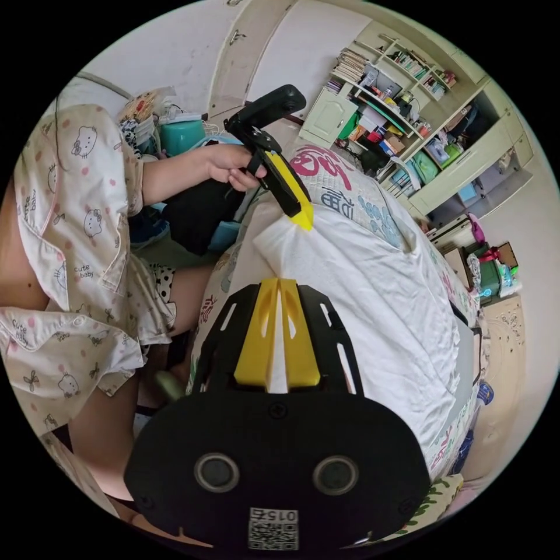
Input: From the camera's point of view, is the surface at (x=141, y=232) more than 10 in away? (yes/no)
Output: yes
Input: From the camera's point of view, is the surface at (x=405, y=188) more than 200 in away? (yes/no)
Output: no
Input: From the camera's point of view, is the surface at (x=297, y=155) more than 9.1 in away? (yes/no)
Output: yes
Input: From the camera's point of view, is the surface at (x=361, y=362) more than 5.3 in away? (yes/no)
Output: yes
